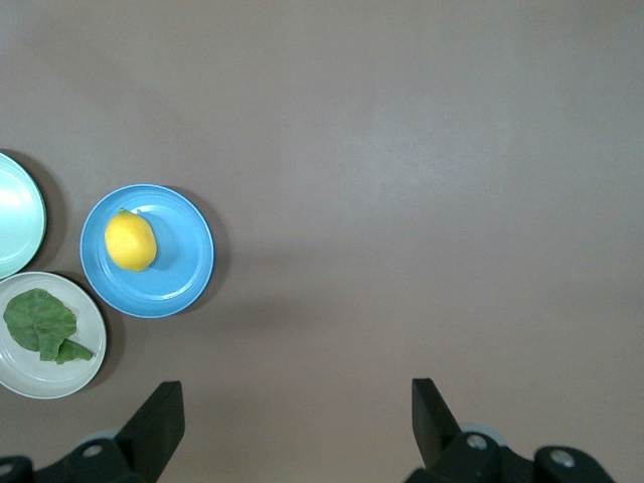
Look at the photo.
Q: Do you know how wide the lemon is?
[a] 15 cm [b] 3 cm [c] 7 cm [d] 31 cm
A: c
Q: Along the viewing direction, how far away is the lemon?
[a] 36 cm [b] 77 cm [c] 112 cm [d] 53 cm
A: d
Q: Is the blue plate at (173, 282)'s width bigger than 8.2 cm?
[a] Yes [b] No
A: a
Q: How far is the blue plate at (173, 282) from where the picture was taken?
[a] 243 cm [b] 58 cm [c] 119 cm [d] 496 cm
A: b
Q: The blue plate at (173, 282) to the lemon at (131, 242), how far?
[a] 5 cm [b] 9 cm [c] 3 cm
A: b
